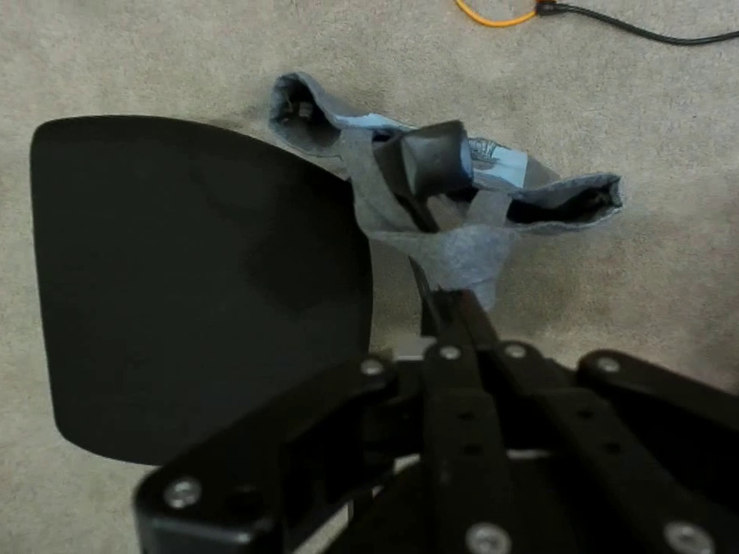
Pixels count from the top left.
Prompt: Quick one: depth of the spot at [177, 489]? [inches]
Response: about 3.5in

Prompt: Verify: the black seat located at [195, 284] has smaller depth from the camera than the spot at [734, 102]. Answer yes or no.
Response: yes

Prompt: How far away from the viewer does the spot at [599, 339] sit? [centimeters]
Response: about 110.8cm

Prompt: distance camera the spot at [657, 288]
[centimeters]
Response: about 107.0cm

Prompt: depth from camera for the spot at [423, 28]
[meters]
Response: about 1.016m

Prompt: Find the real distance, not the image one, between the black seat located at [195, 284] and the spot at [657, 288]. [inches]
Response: about 33.1in

